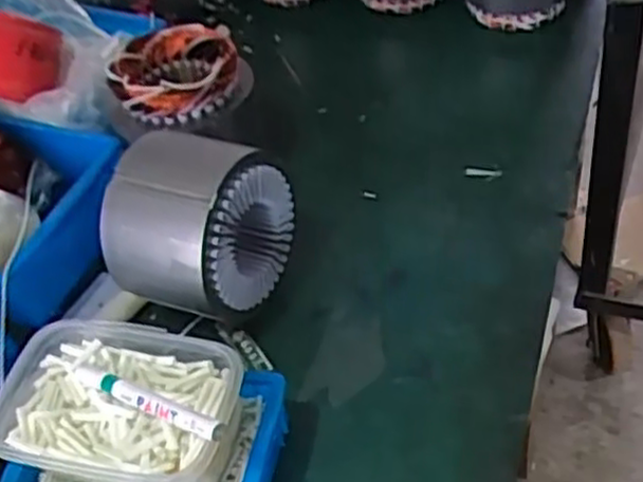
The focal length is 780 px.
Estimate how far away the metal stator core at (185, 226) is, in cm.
69.4
